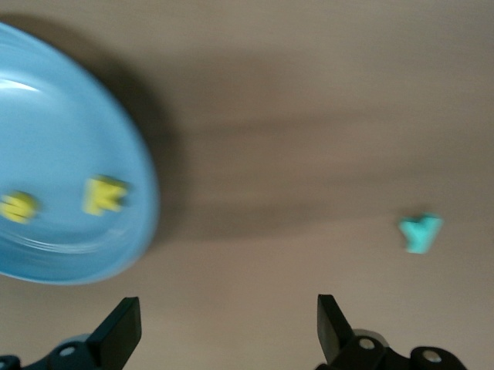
Which horizontal and vertical shift centers the end effector on the blue plate seen at <70, 124>? Answer in a sentence.
In the wrist camera view, aligning the jaws with the blue plate seen at <70, 124> takes a move of 0.111 meters to the left and 0.102 meters up.

Distance from the jaw tips to the blue plate seen at <70, 124> along the approach axis? Answer in a sentence.
The gripper's remaining advance to be level with the blue plate seen at <70, 124> is 0.046 meters.

